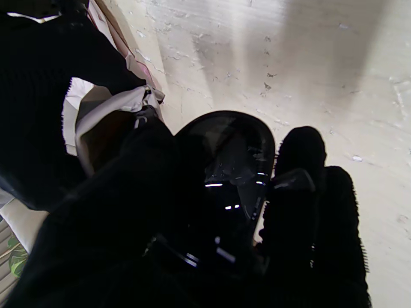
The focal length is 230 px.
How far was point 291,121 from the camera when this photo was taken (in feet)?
0.850

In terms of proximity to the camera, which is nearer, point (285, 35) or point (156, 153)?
point (156, 153)

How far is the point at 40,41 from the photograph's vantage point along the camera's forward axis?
0.113 metres

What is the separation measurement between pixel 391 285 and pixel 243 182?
0.330 metres

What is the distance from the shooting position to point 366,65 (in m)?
0.177

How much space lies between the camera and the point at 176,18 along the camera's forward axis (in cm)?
30.1

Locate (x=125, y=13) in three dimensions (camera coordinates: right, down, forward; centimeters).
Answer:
(-12.7, -22.3, 38.1)

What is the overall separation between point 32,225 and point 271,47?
1.850 feet

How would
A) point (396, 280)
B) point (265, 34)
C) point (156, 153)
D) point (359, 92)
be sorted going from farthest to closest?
point (396, 280)
point (265, 34)
point (359, 92)
point (156, 153)

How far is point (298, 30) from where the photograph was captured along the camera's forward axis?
201 mm

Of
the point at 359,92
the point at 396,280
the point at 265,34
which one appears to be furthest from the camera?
the point at 396,280

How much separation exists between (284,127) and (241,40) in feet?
0.350

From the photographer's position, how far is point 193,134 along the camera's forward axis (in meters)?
0.111

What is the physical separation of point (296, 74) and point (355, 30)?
0.199ft

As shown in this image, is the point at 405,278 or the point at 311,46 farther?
the point at 405,278

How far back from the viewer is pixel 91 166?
13.0 cm

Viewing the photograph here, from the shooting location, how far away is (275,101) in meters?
0.259

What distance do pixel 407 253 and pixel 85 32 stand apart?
35.1cm

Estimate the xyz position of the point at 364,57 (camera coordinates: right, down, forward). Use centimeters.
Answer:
(12.4, -7.5, 17.5)

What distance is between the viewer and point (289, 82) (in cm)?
23.4

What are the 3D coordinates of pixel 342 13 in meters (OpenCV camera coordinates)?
(0.103, -0.105, 0.170)

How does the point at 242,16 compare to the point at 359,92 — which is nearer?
the point at 359,92

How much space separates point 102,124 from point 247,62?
184 mm
